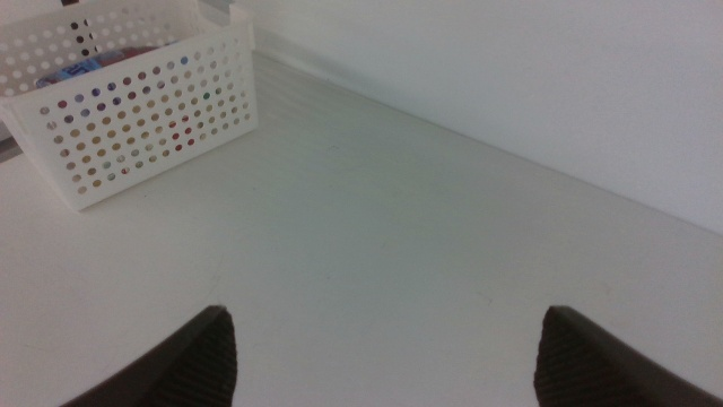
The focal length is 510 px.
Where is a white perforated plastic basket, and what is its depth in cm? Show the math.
Position in the image: (116, 123)
Endpoints: (8, 127), (250, 55)
Size in the image = √((250 - 8)² + (127 - 55)²) = 252 px
Actual size ≈ 24.1 cm
Distance = focal length · actual size / size in the image = 510 · 24.1 / 252 = 48.8 cm
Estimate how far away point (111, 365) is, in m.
0.41
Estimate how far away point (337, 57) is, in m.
0.71
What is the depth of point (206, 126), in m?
0.58
